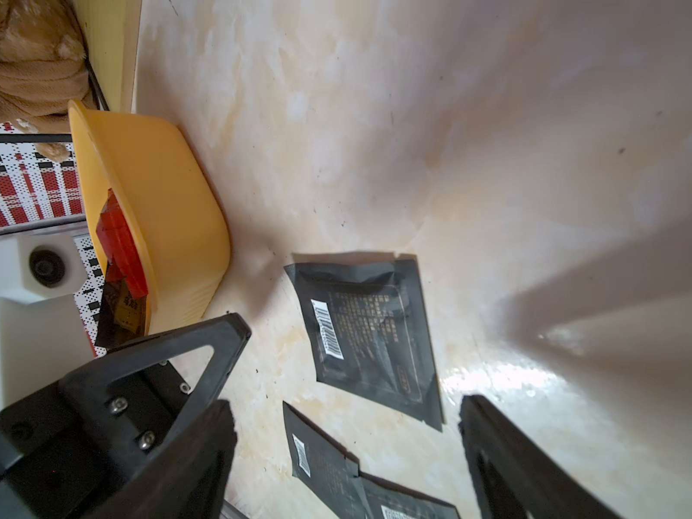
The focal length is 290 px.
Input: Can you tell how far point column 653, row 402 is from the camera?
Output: 8.5 centimeters or so.
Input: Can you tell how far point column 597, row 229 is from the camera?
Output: 8.3 centimeters or so.
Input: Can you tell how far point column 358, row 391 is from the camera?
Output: 17.7 centimeters or so.
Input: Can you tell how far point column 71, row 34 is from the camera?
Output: 32.6 centimeters or so.
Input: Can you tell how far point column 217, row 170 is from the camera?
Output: 22.6 centimeters or so.
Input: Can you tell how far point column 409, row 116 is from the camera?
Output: 11.2 centimeters or so.
